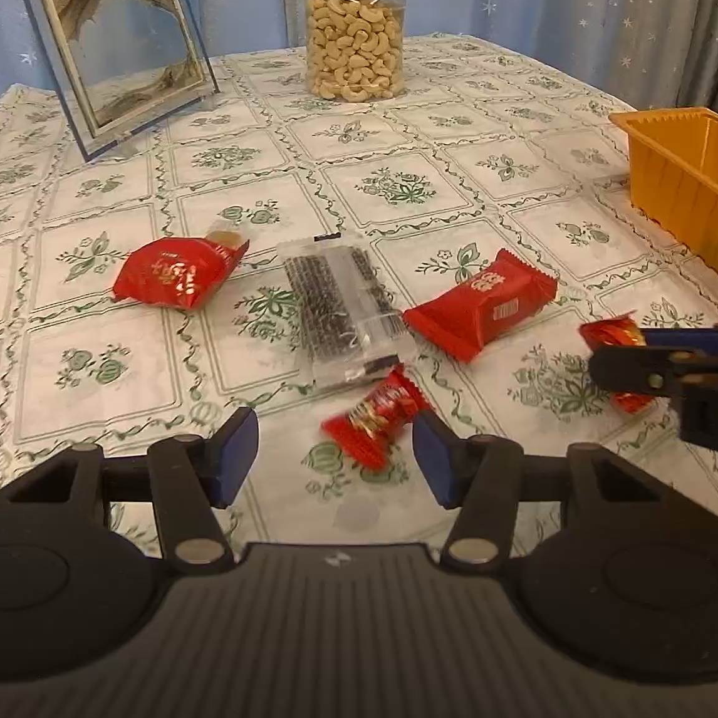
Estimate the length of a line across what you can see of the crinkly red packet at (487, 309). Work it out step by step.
Actual span ≈ 2.9 cm
Opposite edges: (466, 281), (503, 331)
Span in the image = √((503 − 466)² + (331 − 281)²) = 62 px
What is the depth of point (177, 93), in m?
0.388
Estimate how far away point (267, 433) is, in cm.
17.9
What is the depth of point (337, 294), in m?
0.205
